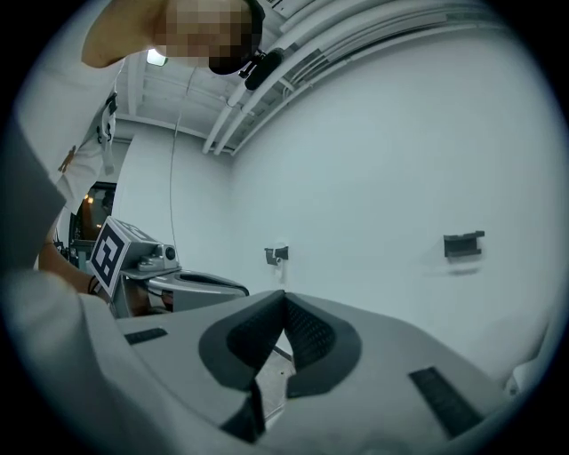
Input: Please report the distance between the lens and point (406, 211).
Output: Somewhere near 0.50 metres.
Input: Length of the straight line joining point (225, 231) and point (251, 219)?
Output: My estimate is 0.62 metres.
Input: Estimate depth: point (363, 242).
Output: I'd estimate 0.65 metres.
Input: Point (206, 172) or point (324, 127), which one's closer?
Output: I'd say point (324, 127).
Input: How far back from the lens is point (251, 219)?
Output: About 1.43 metres from the camera.
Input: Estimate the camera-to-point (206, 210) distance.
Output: It's roughly 1.66 metres from the lens.
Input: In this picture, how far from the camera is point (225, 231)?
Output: About 1.80 metres.
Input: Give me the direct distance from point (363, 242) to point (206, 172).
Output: Just about 2.06 metres.
